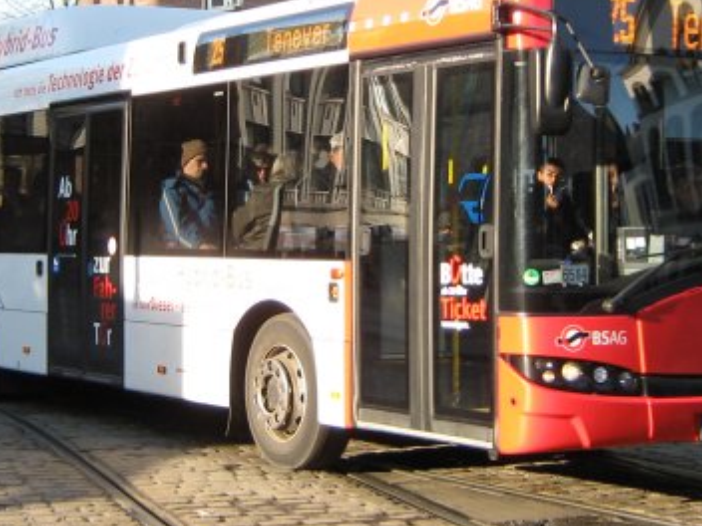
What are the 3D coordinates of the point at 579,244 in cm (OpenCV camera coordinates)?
(111, -9, 843)

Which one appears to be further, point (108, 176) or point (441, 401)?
point (108, 176)

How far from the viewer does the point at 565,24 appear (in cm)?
841

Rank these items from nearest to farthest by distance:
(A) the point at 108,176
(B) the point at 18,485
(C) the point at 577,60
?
(C) the point at 577,60 < (B) the point at 18,485 < (A) the point at 108,176

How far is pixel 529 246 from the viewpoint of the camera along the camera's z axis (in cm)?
844

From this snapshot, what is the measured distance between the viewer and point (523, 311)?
8.44m

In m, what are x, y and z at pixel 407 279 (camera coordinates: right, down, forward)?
(0.31, 0.09, 9.34)

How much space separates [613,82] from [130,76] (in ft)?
16.2

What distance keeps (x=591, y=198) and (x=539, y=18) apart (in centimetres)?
93

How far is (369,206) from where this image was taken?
31.7 ft

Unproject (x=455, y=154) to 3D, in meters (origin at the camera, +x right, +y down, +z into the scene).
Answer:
(0.54, -0.56, 8.97)

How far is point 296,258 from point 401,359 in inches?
49.3

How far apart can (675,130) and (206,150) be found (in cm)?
384

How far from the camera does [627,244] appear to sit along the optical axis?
843 cm

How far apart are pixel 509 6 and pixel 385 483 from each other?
3107 millimetres

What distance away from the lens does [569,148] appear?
839cm

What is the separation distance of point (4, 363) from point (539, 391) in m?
7.19

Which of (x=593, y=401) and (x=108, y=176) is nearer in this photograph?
(x=593, y=401)

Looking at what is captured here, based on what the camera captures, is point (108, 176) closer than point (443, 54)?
No

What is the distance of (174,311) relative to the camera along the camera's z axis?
1181 centimetres

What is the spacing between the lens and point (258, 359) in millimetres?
10832

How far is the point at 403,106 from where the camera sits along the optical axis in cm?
943

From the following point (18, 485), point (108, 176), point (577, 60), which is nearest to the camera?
point (577, 60)
